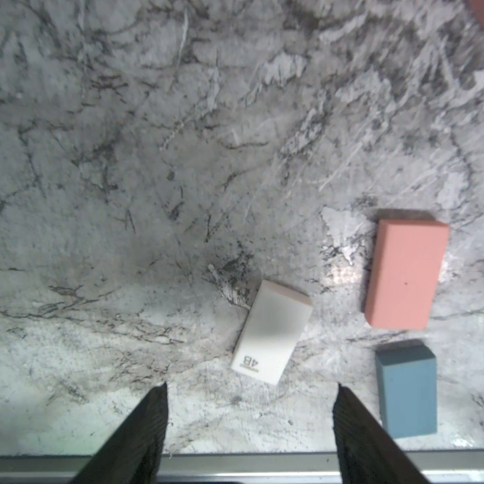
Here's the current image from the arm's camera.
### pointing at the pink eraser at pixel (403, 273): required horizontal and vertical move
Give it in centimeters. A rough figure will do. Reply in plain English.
Shift 7 centimetres to the right and 3 centimetres up.

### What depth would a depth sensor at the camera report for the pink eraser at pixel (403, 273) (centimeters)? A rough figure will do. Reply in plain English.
It's roughly 11 centimetres from the lens.

